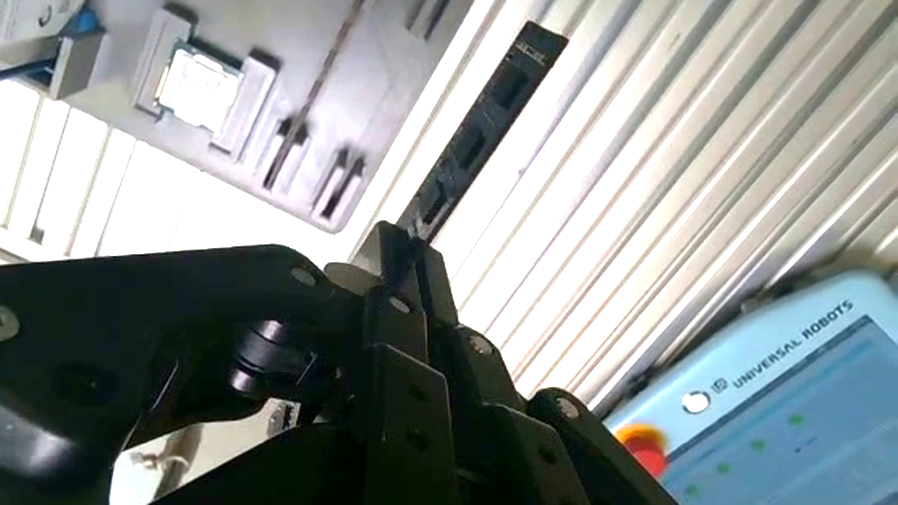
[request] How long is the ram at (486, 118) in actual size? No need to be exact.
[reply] roughly 5 cm
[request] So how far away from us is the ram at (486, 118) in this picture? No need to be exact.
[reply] roughly 14 cm
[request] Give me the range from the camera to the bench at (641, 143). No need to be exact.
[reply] roughly 36 cm
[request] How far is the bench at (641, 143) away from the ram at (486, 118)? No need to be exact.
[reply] roughly 26 cm
